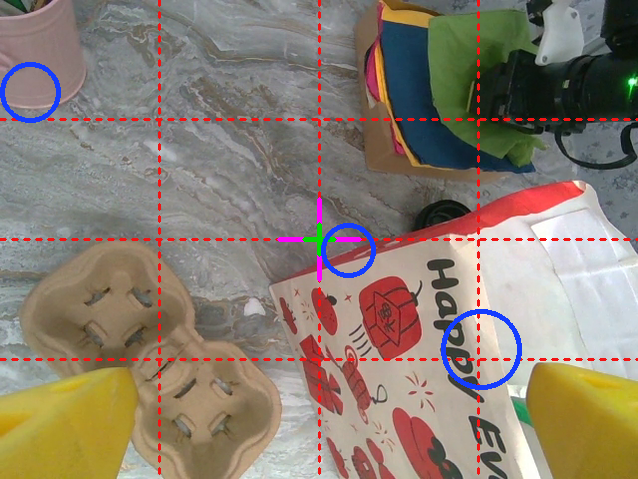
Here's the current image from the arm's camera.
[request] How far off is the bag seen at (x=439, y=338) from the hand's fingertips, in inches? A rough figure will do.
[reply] Looks like 4 inches.
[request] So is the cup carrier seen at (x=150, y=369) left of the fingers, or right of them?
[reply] Left.
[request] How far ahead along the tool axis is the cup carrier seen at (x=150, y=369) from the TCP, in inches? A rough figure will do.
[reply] That'd be 6 inches.
